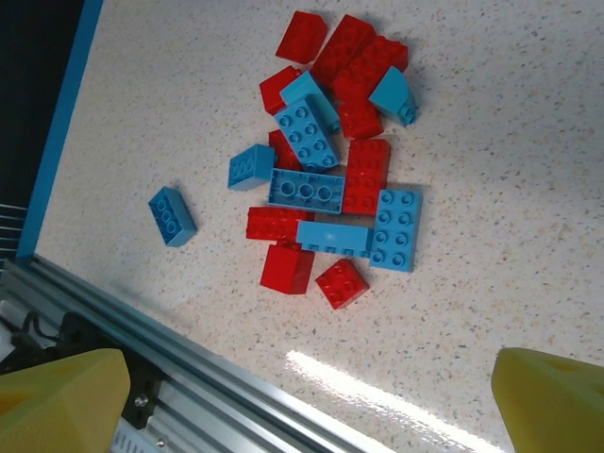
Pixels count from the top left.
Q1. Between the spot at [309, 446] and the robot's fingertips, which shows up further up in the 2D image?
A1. In the 2D image, the robot's fingertips appear further up.

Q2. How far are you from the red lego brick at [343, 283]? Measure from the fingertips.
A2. From the end effector fingertips to the red lego brick at [343, 283] it is 21.2 cm.

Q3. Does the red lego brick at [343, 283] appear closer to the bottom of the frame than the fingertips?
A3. No.

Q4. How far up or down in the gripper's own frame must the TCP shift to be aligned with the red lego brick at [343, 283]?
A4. The TCP, moving up or down in the gripper's frame to center on the red lego brick at [343, 283], needs to go 10.1 cm down.

